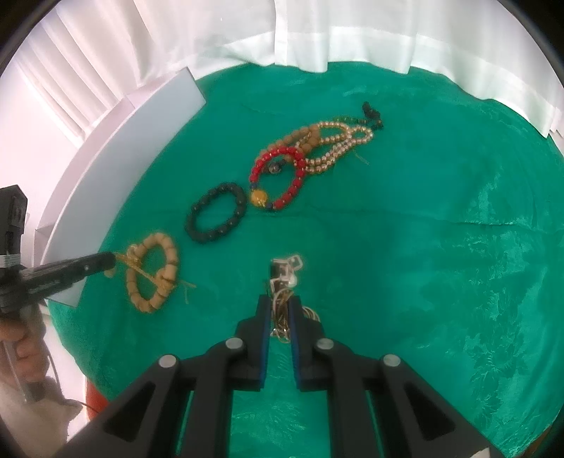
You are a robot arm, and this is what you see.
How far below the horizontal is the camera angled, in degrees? 60
